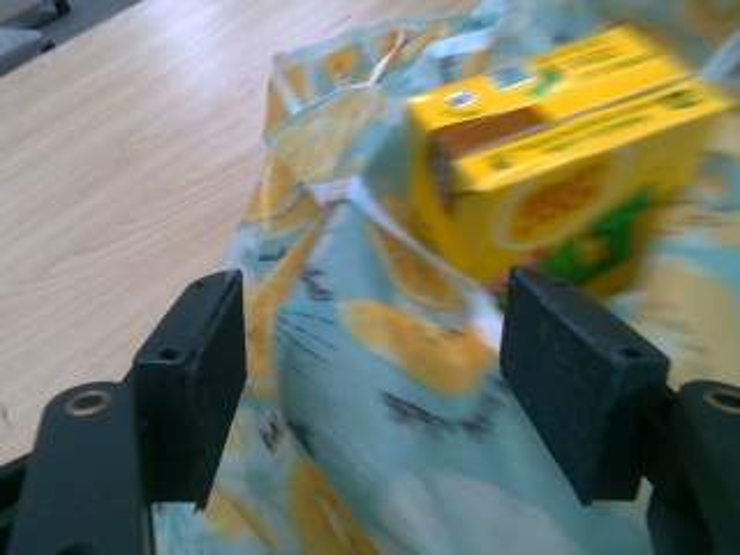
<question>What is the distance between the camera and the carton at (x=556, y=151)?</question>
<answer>Roughly 117 mm from the viewpoint.</answer>
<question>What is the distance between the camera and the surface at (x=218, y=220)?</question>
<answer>Roughly 263 mm from the viewpoint.</answer>
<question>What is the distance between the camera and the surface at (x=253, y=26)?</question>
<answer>Roughly 377 mm from the viewpoint.</answer>
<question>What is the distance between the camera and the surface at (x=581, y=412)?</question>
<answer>Roughly 79 mm from the viewpoint.</answer>
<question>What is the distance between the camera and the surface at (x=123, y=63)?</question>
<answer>Roughly 369 mm from the viewpoint.</answer>
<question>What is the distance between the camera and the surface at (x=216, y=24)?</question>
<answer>Roughly 386 mm from the viewpoint.</answer>
